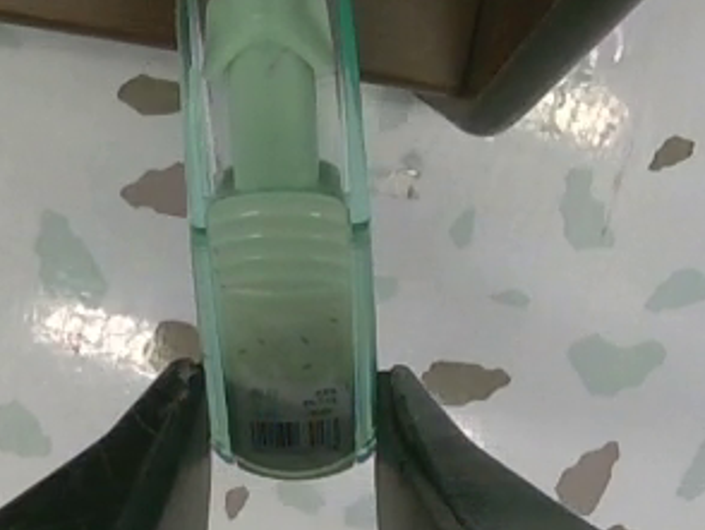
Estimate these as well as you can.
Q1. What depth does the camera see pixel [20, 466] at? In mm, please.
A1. ~209 millimeters

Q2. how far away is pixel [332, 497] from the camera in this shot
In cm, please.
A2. ~21.9 centimeters

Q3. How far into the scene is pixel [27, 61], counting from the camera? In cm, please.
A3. ~18.8 centimeters

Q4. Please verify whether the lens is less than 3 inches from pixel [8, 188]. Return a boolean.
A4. false

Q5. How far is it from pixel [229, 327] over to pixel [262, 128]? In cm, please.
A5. ~2.8 centimeters

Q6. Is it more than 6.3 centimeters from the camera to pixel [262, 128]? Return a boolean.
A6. true

